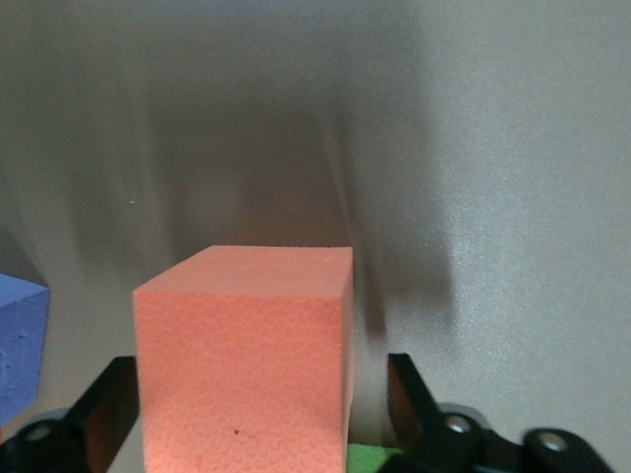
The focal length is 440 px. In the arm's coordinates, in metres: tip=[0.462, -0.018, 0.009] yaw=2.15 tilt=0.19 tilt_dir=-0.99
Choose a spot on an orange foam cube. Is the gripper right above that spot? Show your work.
Orange foam cube: pixel (245, 364)
Spot straight below the gripper: (263, 362)
Error right in the picture ≈ 0.005 m (measured parallel to the ground, though from here the point appears left of the landing spot)
Error up in the picture ≈ 0.021 m
Picture right, in the arm's axes = (cos(yaw), sin(yaw)) = (cos(2.15), sin(2.15)) = (-0.547, 0.837)
Picture up, in the arm's axes = (-sin(yaw), cos(yaw)) = (-0.837, -0.547)
Move = error right · picture right + error up · picture up = 0.005 · (-0.547, 0.837) + 0.021 · (-0.837, -0.547) = (-0.020, -0.007) m
New position = tip + move = (0.462, -0.018) + (-0.020, -0.007) = (0.442, -0.025) m
Distance to move = √((-0.020)² + (-0.007)²) = 0.021 m
Lined up (within 0.02 m)? 0.021 ≥ 0.02, so no
